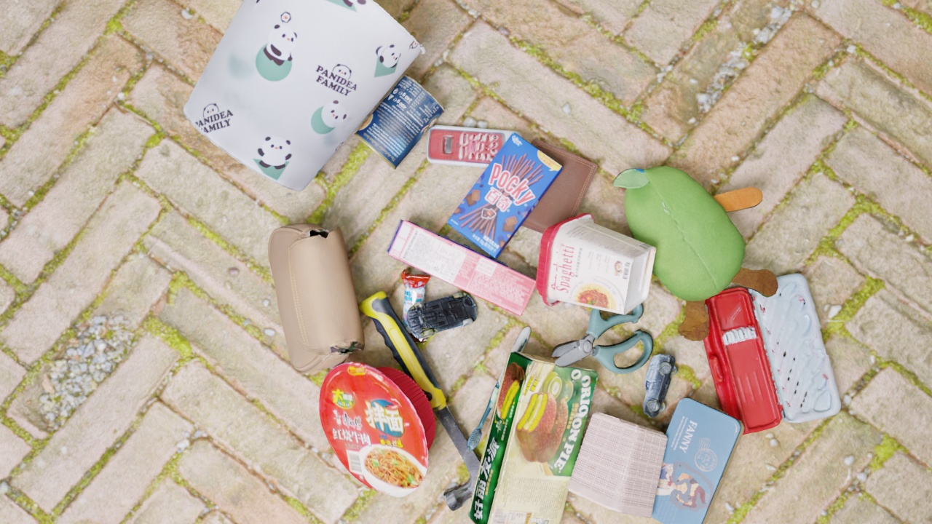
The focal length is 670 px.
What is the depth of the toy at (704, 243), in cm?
90.3
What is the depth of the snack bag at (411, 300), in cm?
95.3
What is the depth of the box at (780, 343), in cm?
92.2
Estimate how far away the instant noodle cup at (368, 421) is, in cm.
90.5
